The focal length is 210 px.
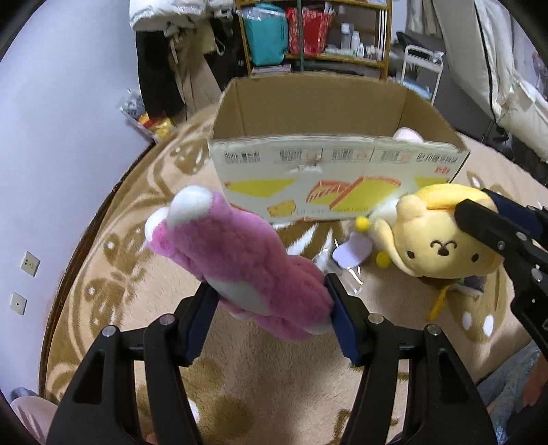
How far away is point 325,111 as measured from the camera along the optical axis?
0.823ft

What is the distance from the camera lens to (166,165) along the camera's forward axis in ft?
1.115

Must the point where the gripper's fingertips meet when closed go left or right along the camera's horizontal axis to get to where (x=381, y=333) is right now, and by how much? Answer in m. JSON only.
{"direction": "right", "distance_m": 0.042}

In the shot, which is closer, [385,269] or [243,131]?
[385,269]

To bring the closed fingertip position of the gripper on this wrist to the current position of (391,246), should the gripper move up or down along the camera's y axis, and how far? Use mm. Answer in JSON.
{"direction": "up", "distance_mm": 19}

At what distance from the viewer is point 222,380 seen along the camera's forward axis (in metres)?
0.148

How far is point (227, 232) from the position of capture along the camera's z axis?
0.077 meters

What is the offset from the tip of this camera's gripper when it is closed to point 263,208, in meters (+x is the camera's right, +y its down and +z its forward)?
(-0.007, -0.049, 0.074)

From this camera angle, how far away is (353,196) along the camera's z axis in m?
0.190

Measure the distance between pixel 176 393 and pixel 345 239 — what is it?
0.687 ft

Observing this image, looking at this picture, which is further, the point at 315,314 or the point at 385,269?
the point at 385,269

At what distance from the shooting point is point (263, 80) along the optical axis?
214 mm

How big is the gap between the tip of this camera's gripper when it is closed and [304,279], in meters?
0.039

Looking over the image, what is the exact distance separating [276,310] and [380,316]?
4.7 centimetres

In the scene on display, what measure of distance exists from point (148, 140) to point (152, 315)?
3.920 feet

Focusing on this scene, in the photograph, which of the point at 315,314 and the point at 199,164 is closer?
the point at 315,314

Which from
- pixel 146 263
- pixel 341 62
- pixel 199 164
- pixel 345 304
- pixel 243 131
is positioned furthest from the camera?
pixel 341 62

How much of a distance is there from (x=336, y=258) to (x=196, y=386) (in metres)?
0.187

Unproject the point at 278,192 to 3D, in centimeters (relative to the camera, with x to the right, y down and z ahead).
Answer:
(0.7, -2.7, 18.4)

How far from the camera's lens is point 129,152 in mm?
937

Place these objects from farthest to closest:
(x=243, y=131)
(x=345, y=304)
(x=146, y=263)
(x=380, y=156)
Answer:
(x=243, y=131), (x=146, y=263), (x=380, y=156), (x=345, y=304)

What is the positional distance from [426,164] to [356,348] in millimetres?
170

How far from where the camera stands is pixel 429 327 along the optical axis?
61 millimetres

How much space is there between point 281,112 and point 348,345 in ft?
0.886

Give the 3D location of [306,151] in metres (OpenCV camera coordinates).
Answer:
(0.025, -0.051, 0.143)

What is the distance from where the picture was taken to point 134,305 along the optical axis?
191 mm

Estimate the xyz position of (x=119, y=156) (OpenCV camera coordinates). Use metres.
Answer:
(-0.810, -0.357, 0.871)
